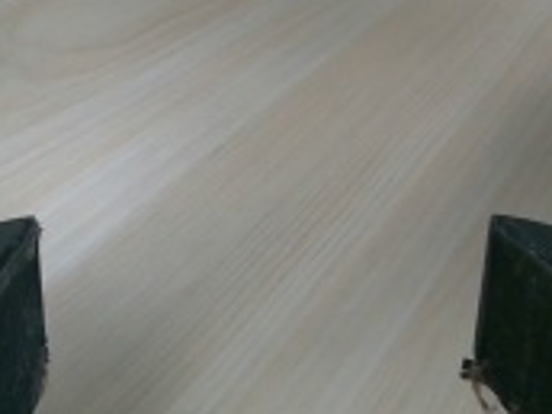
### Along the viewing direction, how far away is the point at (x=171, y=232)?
19.7 cm

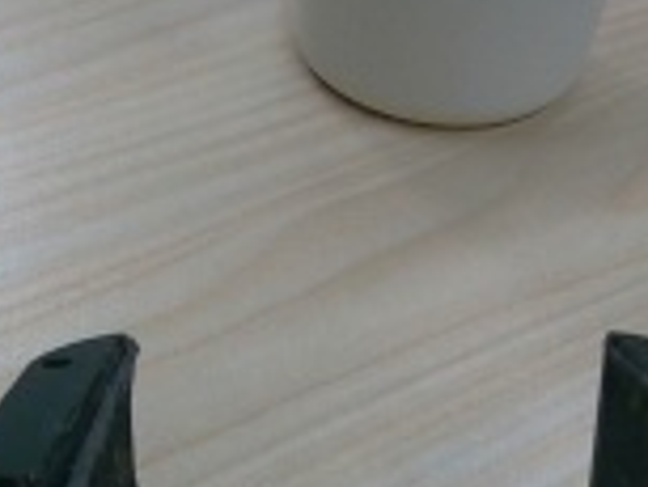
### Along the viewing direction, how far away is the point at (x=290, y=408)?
14.1 cm

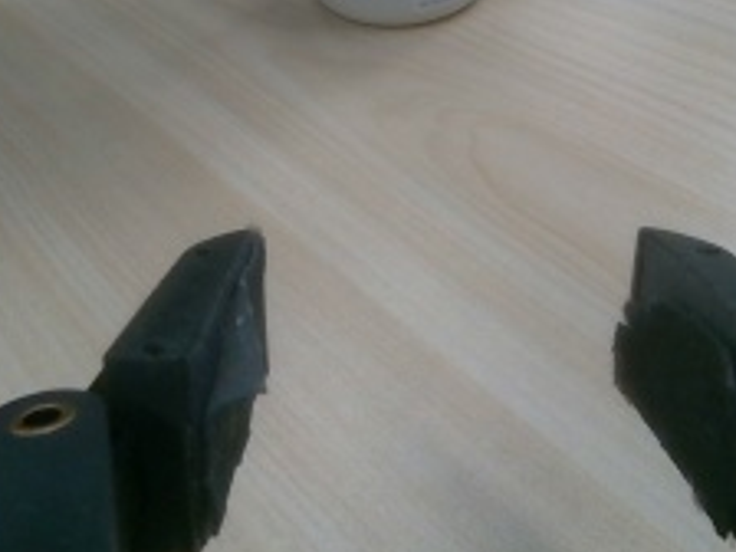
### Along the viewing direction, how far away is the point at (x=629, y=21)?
24.9 cm

